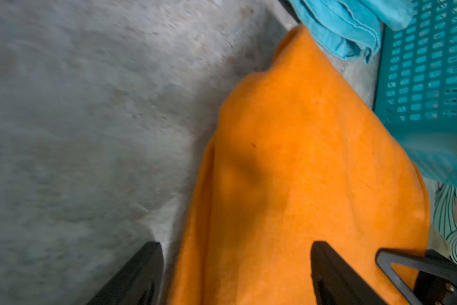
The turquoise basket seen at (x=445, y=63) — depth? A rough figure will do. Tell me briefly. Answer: Its depth is about 8 inches.
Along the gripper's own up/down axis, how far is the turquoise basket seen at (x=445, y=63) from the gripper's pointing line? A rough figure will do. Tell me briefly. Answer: Roughly 2 inches up.
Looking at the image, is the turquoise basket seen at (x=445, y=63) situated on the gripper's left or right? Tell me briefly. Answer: Right, judging by the image.
